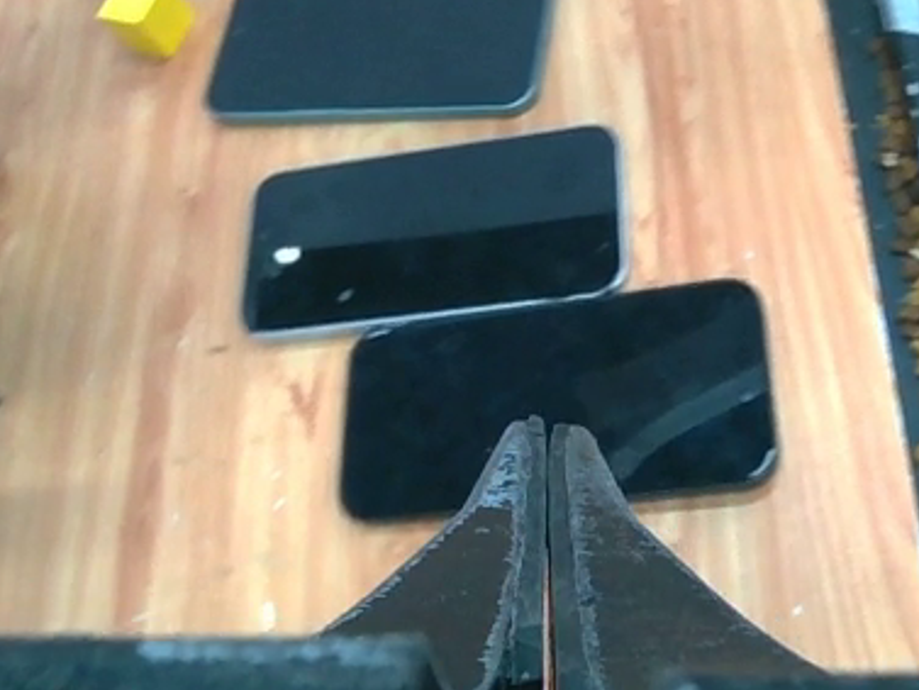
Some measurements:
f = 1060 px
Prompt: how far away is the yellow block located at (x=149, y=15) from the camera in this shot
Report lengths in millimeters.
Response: 456 millimeters

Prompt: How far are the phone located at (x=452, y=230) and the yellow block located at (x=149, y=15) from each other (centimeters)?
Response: 18.5 centimeters

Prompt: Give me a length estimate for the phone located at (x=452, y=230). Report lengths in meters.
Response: 0.145 meters

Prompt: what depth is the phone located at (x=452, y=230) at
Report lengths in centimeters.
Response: 38.5 centimeters

